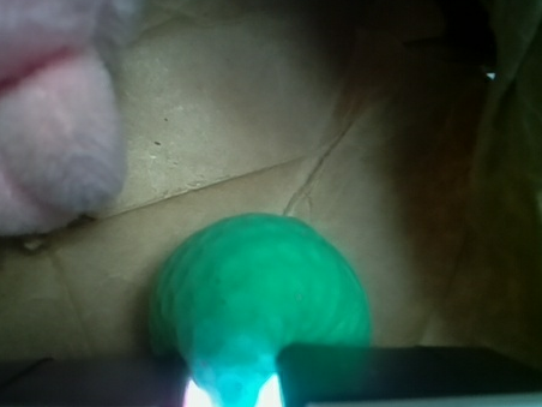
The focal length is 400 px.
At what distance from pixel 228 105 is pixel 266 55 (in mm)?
14

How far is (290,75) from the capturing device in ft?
0.285

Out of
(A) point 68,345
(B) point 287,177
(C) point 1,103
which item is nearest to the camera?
(C) point 1,103

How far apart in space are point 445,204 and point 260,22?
0.057 m

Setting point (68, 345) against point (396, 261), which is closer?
point (68, 345)

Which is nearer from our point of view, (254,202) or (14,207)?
(14,207)

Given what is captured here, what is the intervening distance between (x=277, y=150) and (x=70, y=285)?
0.049m

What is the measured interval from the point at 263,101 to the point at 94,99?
0.046 meters

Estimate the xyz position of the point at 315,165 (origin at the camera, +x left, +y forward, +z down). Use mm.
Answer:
(-10, 88, -8)

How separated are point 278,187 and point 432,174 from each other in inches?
1.44

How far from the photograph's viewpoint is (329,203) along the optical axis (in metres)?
0.089

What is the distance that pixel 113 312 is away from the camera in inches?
2.69

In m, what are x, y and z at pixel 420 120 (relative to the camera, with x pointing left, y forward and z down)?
(-0.034, 0.095, -0.019)

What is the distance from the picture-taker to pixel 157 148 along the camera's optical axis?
7.4cm

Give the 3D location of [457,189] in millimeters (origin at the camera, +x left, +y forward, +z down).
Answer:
(-43, 96, -3)

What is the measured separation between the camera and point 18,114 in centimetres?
4.1

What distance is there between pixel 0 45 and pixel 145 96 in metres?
0.038

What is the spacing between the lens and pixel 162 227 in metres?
0.074

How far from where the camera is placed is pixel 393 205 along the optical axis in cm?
9.3

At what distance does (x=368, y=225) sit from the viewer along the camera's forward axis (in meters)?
0.092

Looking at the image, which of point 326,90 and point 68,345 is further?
point 326,90

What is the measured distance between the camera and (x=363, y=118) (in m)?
0.092

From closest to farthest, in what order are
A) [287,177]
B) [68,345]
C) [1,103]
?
[1,103]
[68,345]
[287,177]
